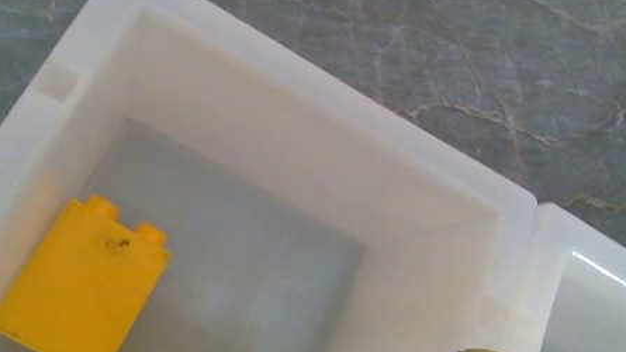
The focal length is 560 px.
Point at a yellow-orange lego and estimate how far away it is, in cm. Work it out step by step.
Location: (76, 297)
Edge pixels: (34, 254), (136, 314)
Size in pixels = √((136 − 34)² + (314 − 254)²) = 118 px
Actual size ≈ 3.1 cm
Depth = focal length × actual size ÷ size in pixels = 560 × 3.1 ÷ 118 = 14.7 cm
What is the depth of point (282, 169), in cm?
17.6
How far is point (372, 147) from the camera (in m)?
0.14
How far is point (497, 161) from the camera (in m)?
0.24
